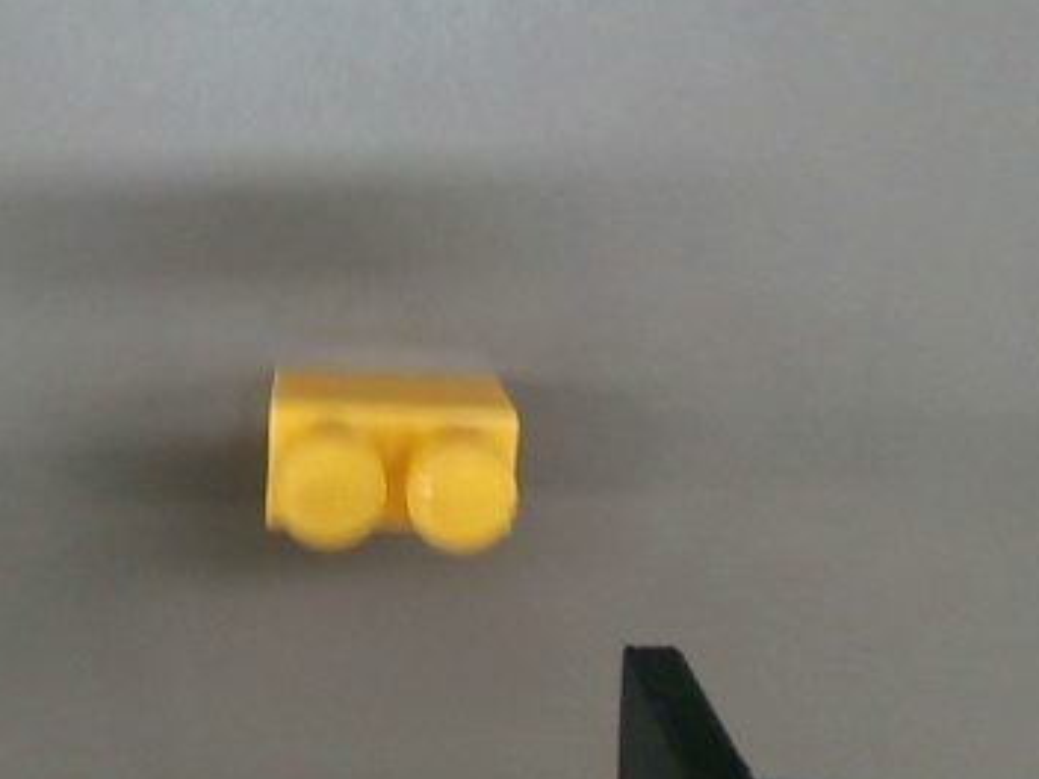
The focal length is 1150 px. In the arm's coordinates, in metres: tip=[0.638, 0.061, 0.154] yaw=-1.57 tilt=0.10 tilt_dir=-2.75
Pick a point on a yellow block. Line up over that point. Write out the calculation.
Yellow block: pixel (367, 447)
Going straight down, the gripper lands at: (300, 386)
Gap right in the picture: about 0.016 m
Gap up in the picture: about -0.009 m
Picture right, in the arm's axes = (cos(yaw), sin(yaw)) = (cos(-1.57), sin(-1.57)) = (0.001, -1.000)
Picture up, in the arm's axes = (-sin(yaw), cos(yaw)) = (1.000, 0.001)
Move = gap right * picture right + gap up * picture up = 0.016 * (0.001, -1.000) + (-0.009) * (1.000, 0.001) = (-0.009, -0.016) m
Goal = tip + move = (0.638, 0.061) + (-0.009, -0.016) = (0.629, 0.045) m
Distance to move = sqrt((-0.009)^2 + (-0.016)^2) = 0.018 m
Lined up to begin with (within 0.02 m)? 0.018 < 0.02, so yes
